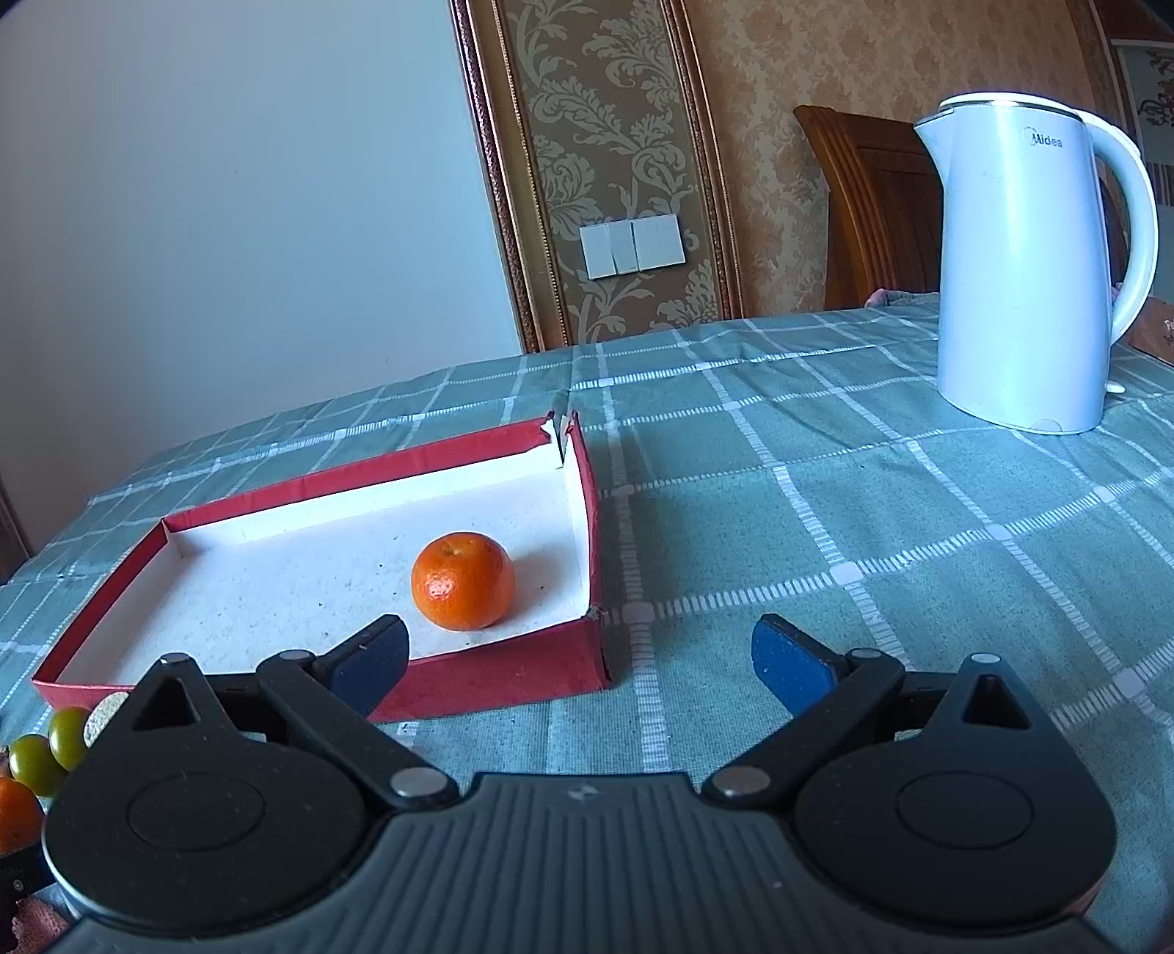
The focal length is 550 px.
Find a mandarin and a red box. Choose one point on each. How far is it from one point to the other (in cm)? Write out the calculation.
Mandarin: at (462, 577), depth ~ 21.4 cm
Red box: at (226, 581), depth ~ 29.7 cm
Gap across the image ~ 18.3 cm
Depth gap = 29.7 - 21.4 = 8.3 cm
Distance = sqrt(gap across the image**2 + depth gap**2) = sqrt(18.3**2 + 8.3**2) = 20.1 cm
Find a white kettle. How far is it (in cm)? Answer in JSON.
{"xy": [1029, 326], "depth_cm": 25.9}
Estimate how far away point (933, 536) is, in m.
0.219
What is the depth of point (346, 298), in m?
0.819
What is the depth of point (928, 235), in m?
0.921
